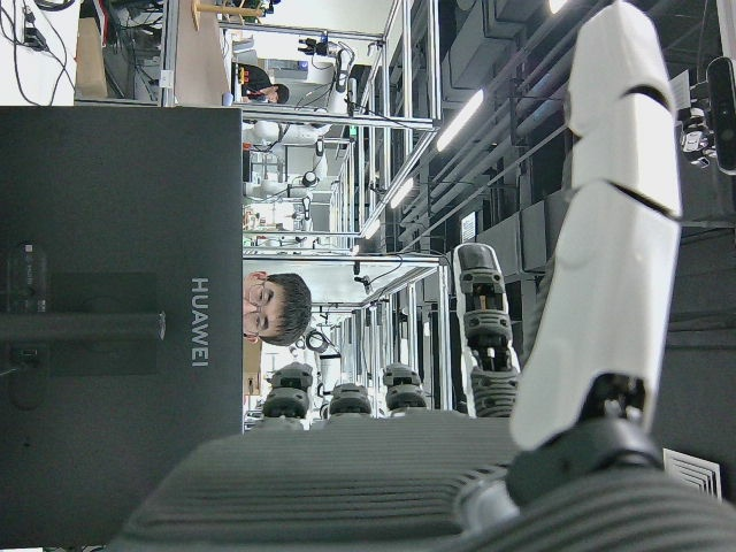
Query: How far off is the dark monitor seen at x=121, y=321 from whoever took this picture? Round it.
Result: around 57 cm
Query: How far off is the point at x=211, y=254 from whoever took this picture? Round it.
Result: around 66 cm
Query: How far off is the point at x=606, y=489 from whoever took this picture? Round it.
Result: around 6 cm
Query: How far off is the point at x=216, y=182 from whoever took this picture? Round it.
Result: around 66 cm
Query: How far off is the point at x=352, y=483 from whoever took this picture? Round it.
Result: around 9 cm
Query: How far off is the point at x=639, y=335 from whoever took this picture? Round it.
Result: around 8 cm
